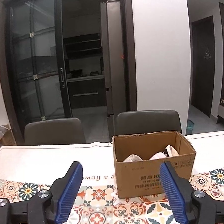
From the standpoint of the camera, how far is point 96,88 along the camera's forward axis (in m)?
3.449

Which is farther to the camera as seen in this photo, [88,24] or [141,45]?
[88,24]

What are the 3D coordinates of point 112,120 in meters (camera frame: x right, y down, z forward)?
(-0.002, 0.107, 1.919)

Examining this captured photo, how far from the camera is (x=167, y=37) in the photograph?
4.334ft

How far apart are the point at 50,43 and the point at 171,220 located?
174.5cm

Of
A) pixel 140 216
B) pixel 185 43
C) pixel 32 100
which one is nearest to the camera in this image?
pixel 140 216

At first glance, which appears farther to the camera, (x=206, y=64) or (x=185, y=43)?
(x=206, y=64)

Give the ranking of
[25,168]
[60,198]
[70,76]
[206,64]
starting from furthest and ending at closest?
[70,76] → [206,64] → [25,168] → [60,198]

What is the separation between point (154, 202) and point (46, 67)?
161.9cm

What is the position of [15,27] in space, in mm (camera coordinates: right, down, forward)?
(-1163, -1036, 1355)

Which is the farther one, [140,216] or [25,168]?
[25,168]

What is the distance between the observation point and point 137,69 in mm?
1441

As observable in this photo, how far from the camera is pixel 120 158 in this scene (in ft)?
1.736

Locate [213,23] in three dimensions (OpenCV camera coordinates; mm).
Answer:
(1862, -1728, 2053)

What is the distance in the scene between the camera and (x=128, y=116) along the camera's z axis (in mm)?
833

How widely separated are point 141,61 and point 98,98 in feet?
7.157

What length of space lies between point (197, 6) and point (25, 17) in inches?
126.60

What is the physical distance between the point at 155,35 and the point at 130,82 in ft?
1.798

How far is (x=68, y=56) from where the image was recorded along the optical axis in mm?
3488

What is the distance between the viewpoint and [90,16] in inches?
120.38

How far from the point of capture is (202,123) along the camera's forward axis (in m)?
2.455

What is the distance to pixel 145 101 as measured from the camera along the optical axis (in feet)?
5.084

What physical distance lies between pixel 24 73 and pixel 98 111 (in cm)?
209.0
